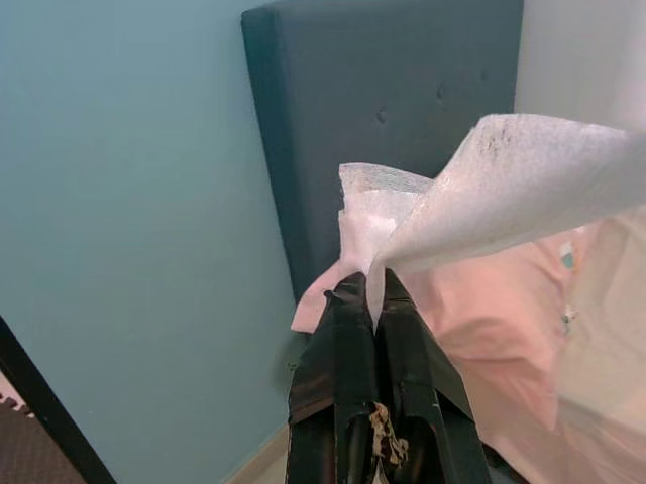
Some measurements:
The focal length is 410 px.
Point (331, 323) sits 0.076 meters from the camera.
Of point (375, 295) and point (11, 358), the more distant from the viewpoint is point (11, 358).
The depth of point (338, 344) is 0.072 meters.
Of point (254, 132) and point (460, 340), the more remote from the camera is point (254, 132).
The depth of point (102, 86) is 0.462 meters.
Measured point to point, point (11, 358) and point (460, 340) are 0.529 meters apart.
